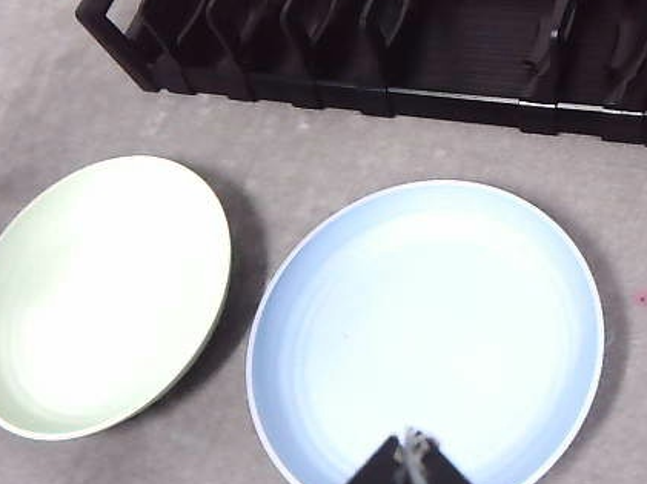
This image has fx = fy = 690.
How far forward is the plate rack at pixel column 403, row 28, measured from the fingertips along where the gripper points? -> Around 402 millimetres forward.
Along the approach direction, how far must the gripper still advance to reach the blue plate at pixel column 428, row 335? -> I'd say 255 millimetres.
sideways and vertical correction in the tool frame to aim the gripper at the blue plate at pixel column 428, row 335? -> Go 8 millimetres right and 83 millimetres down.
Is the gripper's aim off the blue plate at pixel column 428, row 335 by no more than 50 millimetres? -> No.
